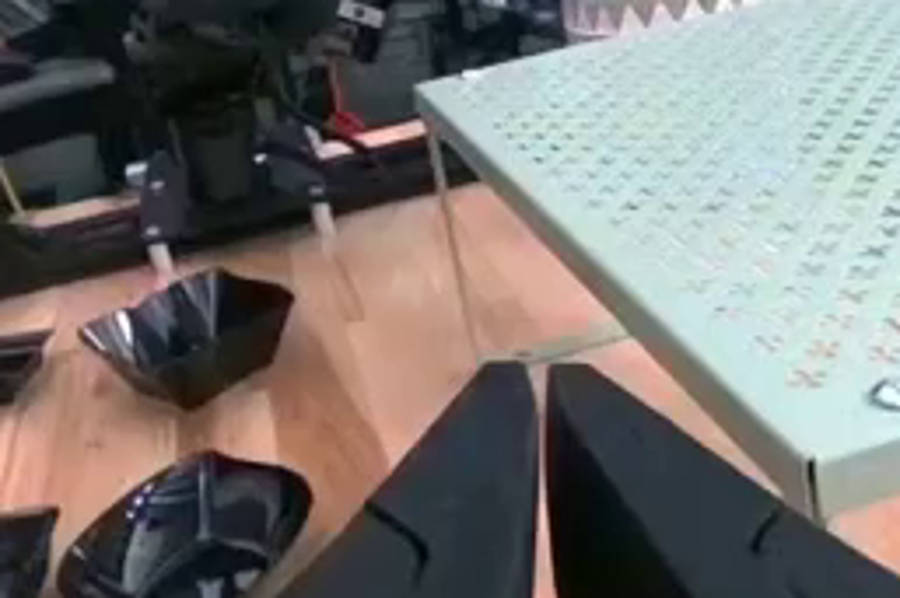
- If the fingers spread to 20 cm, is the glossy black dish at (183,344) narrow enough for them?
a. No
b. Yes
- b. Yes
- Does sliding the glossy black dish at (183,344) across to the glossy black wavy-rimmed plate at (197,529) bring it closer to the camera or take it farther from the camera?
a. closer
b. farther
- a. closer
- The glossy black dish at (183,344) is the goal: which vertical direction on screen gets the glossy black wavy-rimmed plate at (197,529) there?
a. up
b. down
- a. up
